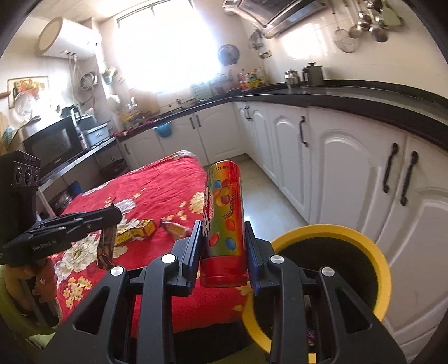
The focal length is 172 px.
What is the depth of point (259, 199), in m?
1.28
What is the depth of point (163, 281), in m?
0.06
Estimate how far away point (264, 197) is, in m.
1.27
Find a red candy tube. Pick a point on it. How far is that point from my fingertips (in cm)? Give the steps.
Where the fingertips would meet: pixel (223, 231), depth ≈ 12.9 cm
Red candy tube: pixel (224, 213), depth ≈ 10.6 cm
Forward = object depth - fingertip depth = 10.6 - 12.9 = -2.3 cm
Right of the fingertips ≈ 0.0 cm
Down from the fingertips ≈ -1.8 cm
Straight-line distance = √(forward² + right² + down²) = √((-2.3)² + 0.0² + (-1.8)²) = 2.9 cm
